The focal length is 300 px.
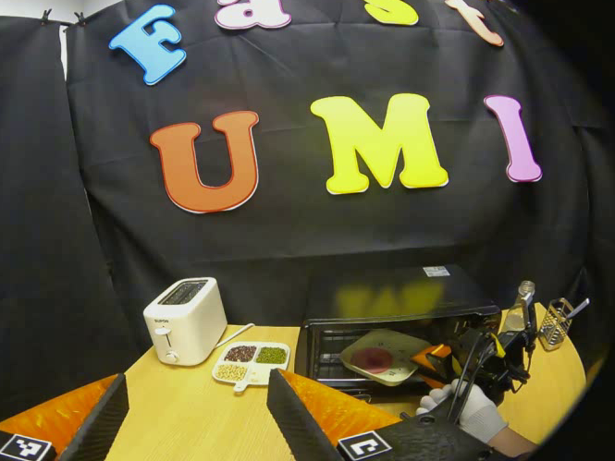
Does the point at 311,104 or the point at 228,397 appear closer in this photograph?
the point at 228,397

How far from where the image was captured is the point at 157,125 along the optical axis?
0.714 meters

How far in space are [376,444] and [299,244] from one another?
0.682 meters

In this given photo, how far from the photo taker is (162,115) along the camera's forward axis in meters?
0.711

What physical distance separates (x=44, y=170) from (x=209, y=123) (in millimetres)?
483

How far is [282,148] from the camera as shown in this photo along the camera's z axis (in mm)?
728

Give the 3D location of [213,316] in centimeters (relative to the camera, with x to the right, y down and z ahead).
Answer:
(-19.9, 21.6, 59.9)

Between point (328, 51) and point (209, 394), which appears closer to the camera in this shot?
point (209, 394)

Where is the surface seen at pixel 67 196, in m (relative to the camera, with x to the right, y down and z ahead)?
(-0.634, -0.124, 0.605)

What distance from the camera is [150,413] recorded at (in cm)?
36.8

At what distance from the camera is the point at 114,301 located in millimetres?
714

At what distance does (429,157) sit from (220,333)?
73.3 centimetres

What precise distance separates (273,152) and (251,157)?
0.192ft

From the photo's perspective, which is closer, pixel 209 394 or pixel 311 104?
pixel 209 394

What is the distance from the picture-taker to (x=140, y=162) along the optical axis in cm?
70.3

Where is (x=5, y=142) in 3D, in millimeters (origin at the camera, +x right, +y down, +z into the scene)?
(-737, -299, 430)

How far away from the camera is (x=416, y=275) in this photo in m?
0.539

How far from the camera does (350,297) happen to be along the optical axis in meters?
0.470

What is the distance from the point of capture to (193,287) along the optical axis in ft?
2.049

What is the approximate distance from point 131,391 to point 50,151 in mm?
741

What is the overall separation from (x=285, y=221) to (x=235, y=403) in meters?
0.489
